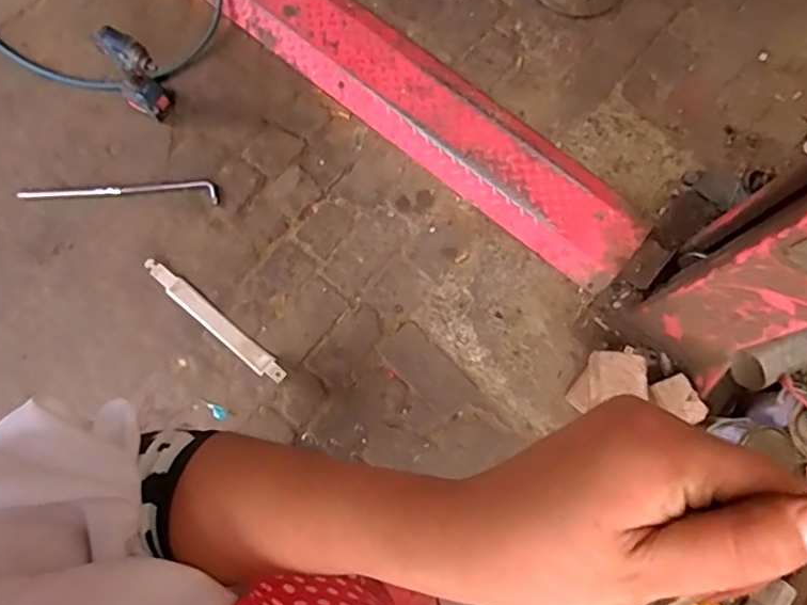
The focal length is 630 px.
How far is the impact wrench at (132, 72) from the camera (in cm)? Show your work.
Opposite edges: (110, 26), (162, 121)
Physical span parallel to the image plane ≈ 26.9 cm
Span in pixels = sqrt((162 - 110)^2 + (121 - 26)^2) = 108 px
Distance from the camera = focal length * physical span / span in pixels = 630 * 26.9 / 108 = 156.9 cm
